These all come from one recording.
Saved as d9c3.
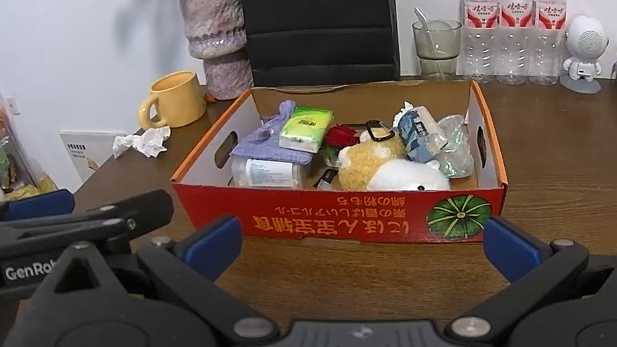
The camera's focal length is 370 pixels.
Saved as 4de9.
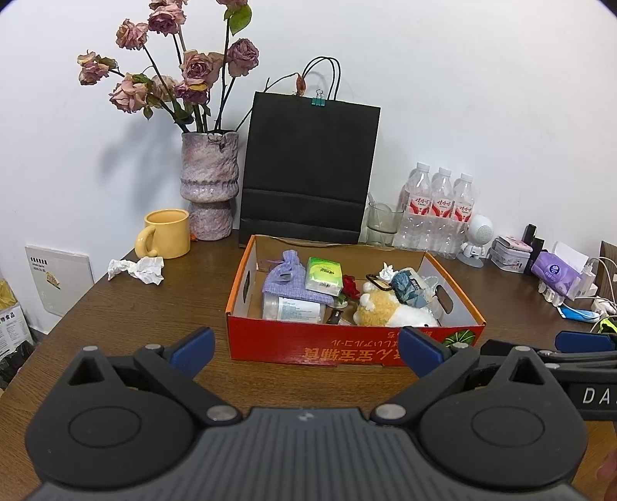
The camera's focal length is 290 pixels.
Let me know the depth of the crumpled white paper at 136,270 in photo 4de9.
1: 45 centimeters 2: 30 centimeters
1
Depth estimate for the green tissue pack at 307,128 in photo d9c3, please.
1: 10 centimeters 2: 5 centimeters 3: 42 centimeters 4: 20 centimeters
3
